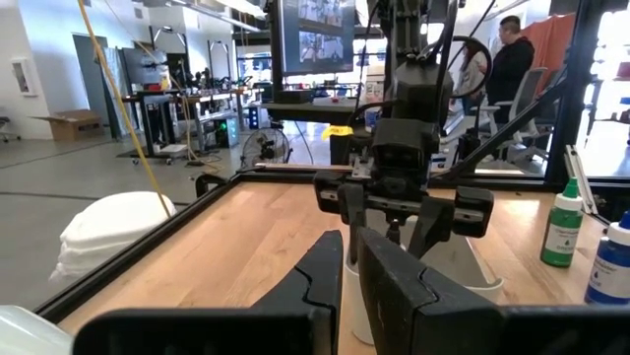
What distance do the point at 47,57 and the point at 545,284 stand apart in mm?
6755

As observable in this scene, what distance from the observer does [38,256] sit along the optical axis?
2.065m

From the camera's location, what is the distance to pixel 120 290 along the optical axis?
410 mm

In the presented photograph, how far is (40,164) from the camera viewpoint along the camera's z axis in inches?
171.12

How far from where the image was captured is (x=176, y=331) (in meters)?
0.036

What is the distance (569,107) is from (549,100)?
39 millimetres

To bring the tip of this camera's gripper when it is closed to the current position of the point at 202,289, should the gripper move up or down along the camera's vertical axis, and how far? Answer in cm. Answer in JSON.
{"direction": "down", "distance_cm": 11.9}

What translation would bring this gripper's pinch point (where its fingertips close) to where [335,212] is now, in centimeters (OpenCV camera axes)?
(1.0, 1.6, 25.8)

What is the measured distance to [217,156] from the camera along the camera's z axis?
4179mm

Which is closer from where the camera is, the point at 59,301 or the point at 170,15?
the point at 59,301

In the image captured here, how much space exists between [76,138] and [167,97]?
2.614 meters

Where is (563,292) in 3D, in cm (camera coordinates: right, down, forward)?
(29.6, 13.3, 37.9)

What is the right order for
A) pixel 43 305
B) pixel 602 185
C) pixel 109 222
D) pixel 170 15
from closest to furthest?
pixel 43 305 → pixel 602 185 → pixel 109 222 → pixel 170 15

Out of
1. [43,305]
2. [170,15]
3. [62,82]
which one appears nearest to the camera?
[43,305]

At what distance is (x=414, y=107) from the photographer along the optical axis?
0.336m

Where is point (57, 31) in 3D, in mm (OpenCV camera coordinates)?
(-4143, -2396, 5040)

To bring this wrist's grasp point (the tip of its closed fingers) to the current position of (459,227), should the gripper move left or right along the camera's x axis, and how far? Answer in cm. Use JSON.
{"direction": "right", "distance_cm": 12.9}

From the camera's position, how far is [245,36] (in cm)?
490.1

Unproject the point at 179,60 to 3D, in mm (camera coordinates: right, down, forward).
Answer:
(-1804, -1580, 4154)

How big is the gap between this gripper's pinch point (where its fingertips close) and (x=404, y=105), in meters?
0.263

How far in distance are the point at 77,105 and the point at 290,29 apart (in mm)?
5897

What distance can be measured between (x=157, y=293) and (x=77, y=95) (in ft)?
21.578

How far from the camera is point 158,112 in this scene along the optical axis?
4.182 m

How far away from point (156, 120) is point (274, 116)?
3.521m

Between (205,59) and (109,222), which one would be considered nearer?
(109,222)

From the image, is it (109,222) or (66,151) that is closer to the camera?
(109,222)

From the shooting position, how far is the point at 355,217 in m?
0.323
